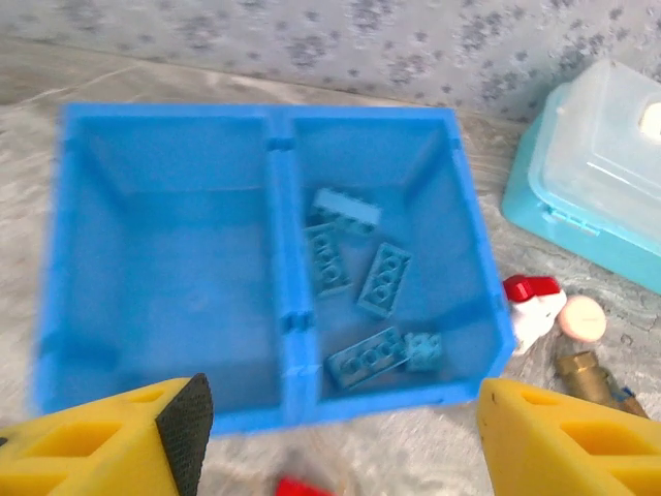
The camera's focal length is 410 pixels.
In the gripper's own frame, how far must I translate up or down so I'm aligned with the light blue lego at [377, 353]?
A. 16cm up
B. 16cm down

B

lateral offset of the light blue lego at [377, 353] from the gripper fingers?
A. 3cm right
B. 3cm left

A

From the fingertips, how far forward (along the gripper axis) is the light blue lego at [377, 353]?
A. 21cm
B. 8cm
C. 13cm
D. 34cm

A

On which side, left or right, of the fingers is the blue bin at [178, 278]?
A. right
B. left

B

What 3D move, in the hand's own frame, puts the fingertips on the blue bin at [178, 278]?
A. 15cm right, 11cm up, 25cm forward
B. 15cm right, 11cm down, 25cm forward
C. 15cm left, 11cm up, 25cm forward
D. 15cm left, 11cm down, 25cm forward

D

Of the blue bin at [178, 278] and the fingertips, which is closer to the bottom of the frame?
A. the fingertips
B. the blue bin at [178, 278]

A

